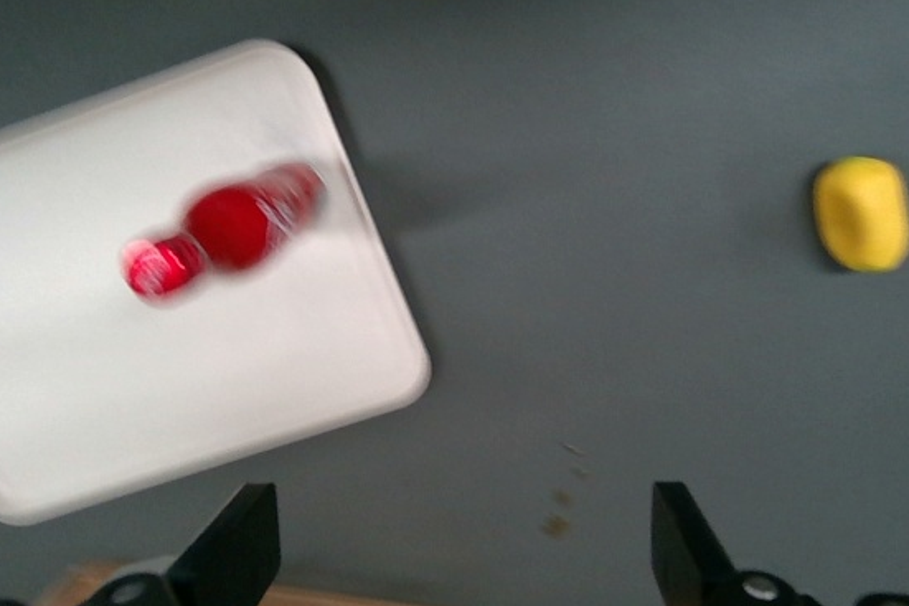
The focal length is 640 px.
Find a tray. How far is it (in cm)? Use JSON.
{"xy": [111, 374], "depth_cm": 46.7}
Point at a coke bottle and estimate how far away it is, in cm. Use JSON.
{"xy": [233, 230], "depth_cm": 30.7}
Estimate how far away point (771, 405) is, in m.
0.494
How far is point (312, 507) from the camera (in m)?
0.508
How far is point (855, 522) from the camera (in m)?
0.529
